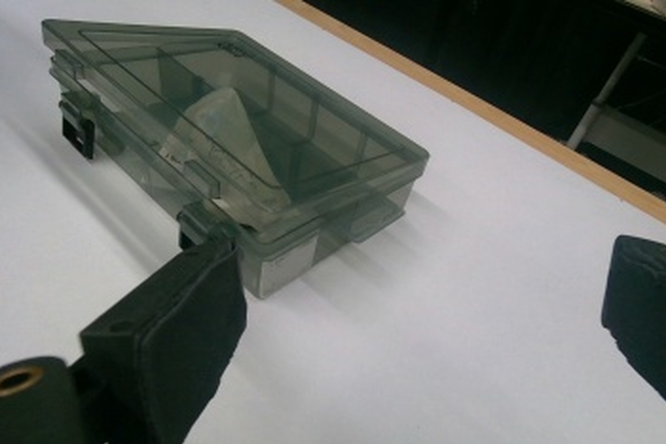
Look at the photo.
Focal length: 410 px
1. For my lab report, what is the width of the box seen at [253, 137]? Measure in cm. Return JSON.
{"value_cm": 21.3}
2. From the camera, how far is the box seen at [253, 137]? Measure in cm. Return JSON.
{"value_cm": 25.5}
